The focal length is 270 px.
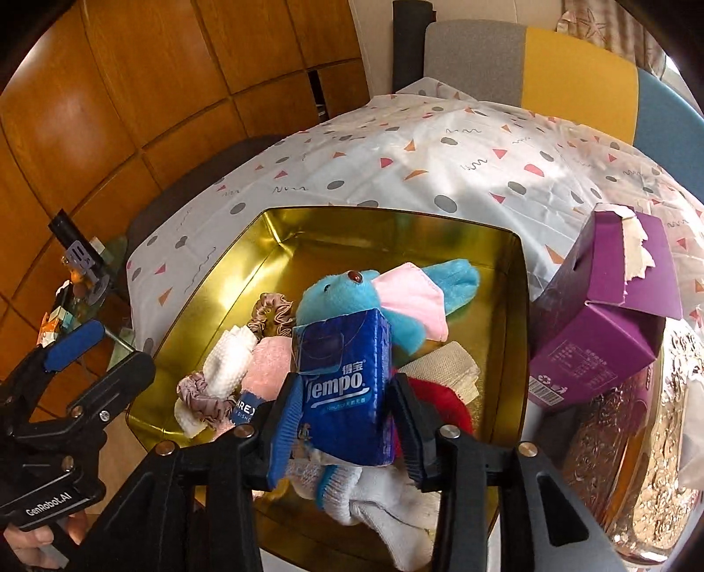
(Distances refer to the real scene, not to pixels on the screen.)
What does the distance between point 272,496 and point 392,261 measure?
24.4 centimetres

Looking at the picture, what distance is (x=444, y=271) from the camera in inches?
8.35

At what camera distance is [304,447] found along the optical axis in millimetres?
106

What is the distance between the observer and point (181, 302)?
0.31m

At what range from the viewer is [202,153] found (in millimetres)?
770

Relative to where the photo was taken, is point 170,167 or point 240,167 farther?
point 170,167

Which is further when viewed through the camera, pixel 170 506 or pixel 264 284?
pixel 264 284

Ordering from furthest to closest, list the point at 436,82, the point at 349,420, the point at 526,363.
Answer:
the point at 436,82, the point at 526,363, the point at 349,420

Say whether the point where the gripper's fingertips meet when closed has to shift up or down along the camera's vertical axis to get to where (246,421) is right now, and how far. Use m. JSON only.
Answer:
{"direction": "down", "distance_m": 0.041}

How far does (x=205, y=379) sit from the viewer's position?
0.20 m

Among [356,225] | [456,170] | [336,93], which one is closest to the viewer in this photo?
[356,225]

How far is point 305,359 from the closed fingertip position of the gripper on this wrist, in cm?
2.4

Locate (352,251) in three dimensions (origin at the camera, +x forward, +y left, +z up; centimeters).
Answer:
(29.3, -0.7, 6.2)

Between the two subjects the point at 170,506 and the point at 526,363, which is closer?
the point at 170,506

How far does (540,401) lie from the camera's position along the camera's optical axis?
0.16 m

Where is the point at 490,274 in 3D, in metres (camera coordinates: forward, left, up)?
(0.236, -0.141, 0.032)

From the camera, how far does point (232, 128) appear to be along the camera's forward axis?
2.619 ft

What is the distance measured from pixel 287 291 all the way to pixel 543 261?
282 millimetres

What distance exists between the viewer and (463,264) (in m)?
0.21

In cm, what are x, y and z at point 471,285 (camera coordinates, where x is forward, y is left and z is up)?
(20.7, -10.4, 1.8)

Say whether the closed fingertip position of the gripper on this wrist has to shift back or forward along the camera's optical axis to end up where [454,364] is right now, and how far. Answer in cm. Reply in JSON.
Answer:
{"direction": "forward", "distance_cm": 3.3}

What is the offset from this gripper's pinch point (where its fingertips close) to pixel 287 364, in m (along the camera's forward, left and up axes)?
(0.054, 0.042, -0.003)

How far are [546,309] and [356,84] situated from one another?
4.789 feet

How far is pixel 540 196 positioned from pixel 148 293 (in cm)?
62.1

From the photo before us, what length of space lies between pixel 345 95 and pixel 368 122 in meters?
0.72

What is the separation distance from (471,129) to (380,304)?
17.22 inches

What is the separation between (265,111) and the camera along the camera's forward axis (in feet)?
2.79
